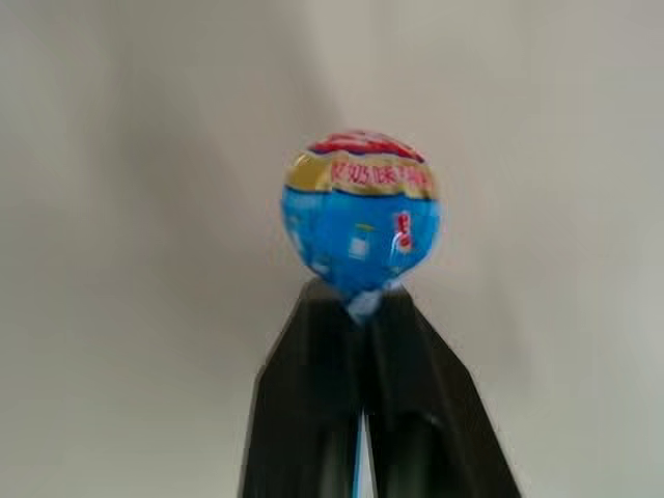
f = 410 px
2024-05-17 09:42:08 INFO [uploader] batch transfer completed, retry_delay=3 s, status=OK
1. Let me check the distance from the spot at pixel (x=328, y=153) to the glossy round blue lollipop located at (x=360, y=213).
1.3 centimetres
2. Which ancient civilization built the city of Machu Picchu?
The Inca civilization
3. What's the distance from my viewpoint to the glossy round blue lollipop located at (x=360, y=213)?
6.9 centimetres
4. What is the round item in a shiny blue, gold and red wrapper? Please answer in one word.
Lollipop
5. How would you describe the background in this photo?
The background is a plain, pale greyish surface with soft shadows.
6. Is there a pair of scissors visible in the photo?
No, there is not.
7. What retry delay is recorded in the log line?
The recorded retry delay is 3 s.
